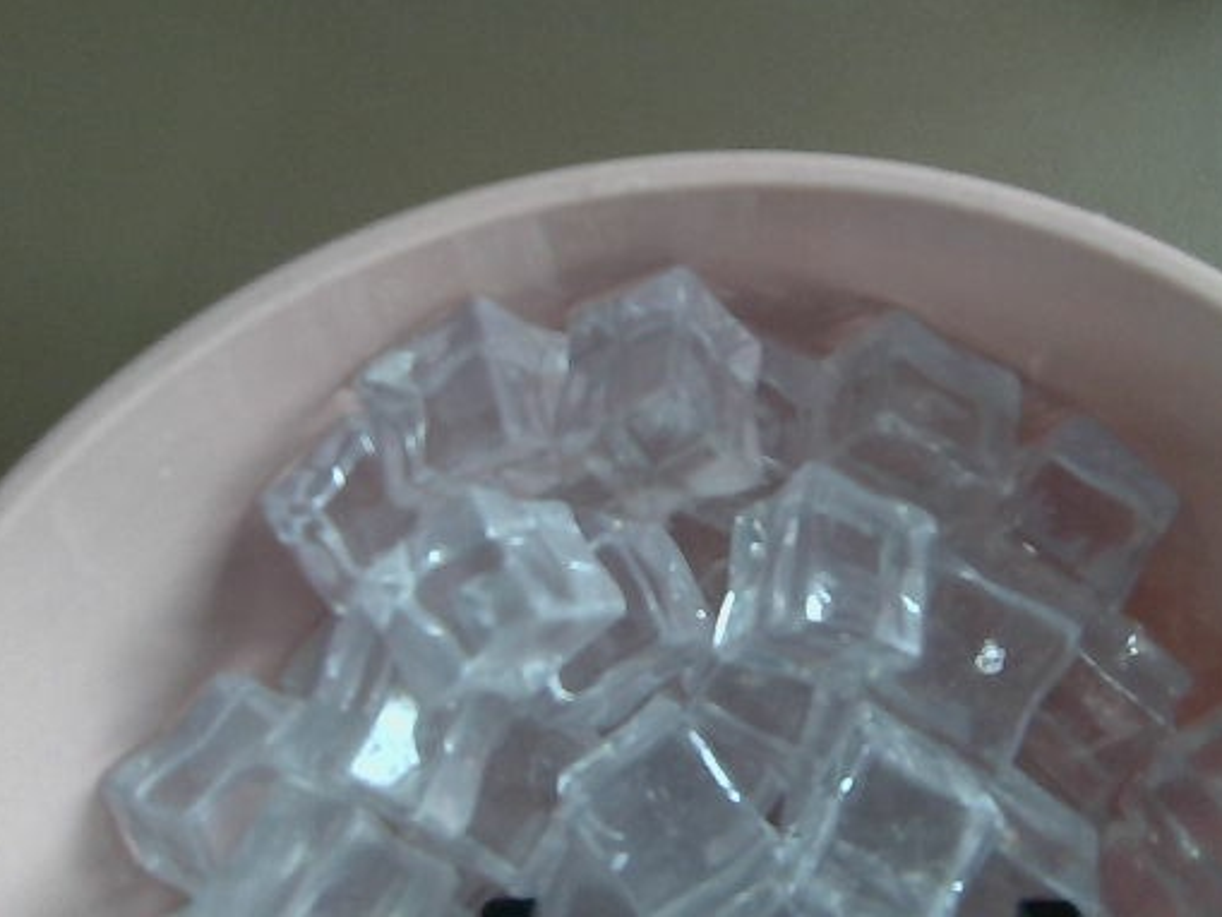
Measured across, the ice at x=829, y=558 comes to 3 centimeters.
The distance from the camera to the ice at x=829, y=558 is 15 centimeters.
